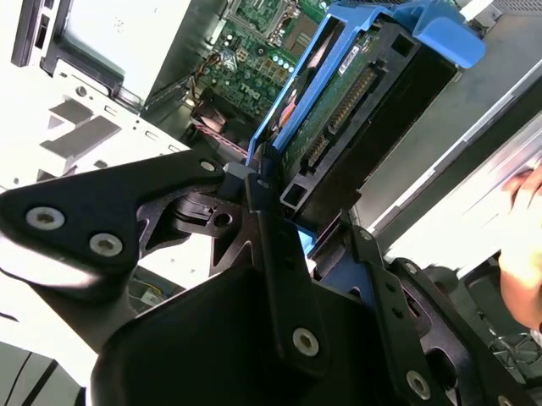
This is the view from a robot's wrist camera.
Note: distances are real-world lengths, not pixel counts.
**Question:** Determine the distance from pixel (517, 322) to pixel (220, 342). Reply in plain English.
**Answer:** About 37.8in.

**Question:** For this image, determine the depth of pixel (68, 78). Reply in plain English.
**Answer:** Somewhere near 10.5in.

**Question:** How big is the depth gap between pixel (173, 197) and pixel (211, 356)? Reply in plain English.
**Answer:** Depth difference is 1.4in.

